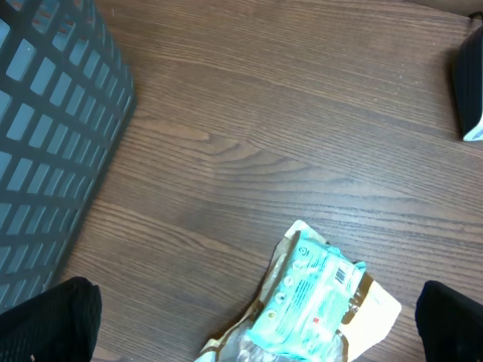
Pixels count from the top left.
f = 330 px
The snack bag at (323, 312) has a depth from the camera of 334 millimetres.
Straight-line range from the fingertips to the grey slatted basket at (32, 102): 227 millimetres.
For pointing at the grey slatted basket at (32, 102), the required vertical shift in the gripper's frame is up.
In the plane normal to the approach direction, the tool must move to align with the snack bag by 73 millimetres right and 195 millimetres down.
